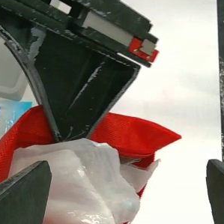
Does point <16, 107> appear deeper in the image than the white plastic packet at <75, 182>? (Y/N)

Y.

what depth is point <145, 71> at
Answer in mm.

449

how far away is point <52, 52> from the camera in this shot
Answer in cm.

15.8

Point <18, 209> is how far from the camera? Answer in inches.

4.2

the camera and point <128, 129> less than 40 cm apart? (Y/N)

Y.

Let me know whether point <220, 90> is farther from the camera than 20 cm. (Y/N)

Y.

